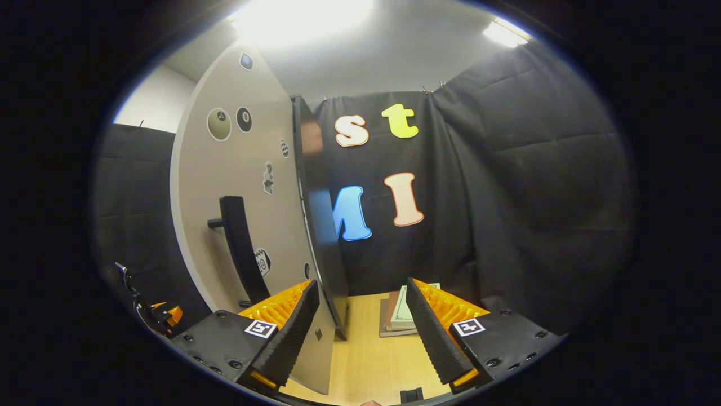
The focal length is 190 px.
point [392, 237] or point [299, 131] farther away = point [392, 237]
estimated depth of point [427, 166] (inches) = 34.6
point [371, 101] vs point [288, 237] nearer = point [288, 237]
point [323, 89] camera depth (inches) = 37.5
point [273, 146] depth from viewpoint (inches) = 11.7
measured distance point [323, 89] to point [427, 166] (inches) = 35.3
